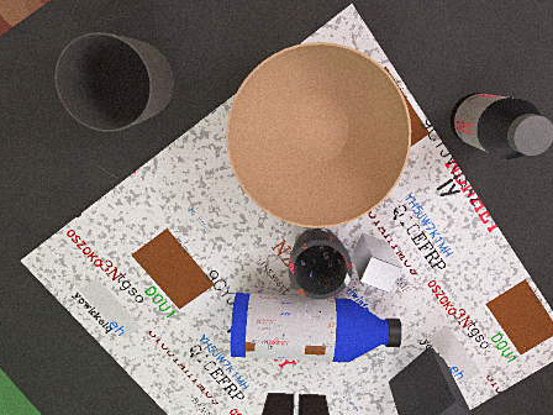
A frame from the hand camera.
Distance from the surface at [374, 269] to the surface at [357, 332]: 7.4 centimetres
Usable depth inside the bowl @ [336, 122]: 7.2 centimetres
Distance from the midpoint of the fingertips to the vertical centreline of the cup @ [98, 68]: 16.9 centimetres
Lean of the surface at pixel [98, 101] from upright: 2 deg
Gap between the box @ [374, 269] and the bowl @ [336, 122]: 4.2 centimetres
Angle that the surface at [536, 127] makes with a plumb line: 90 deg
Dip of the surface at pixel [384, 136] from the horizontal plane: 56 deg
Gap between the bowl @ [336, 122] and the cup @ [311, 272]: 1.9 centimetres
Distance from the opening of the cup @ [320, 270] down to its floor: 5.6 centimetres
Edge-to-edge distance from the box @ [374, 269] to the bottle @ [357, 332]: 3.7 centimetres
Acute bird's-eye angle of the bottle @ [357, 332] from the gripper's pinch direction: 2 deg
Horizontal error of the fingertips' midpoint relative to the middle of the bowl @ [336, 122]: 3.2 centimetres
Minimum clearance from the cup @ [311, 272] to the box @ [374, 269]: 0.7 centimetres
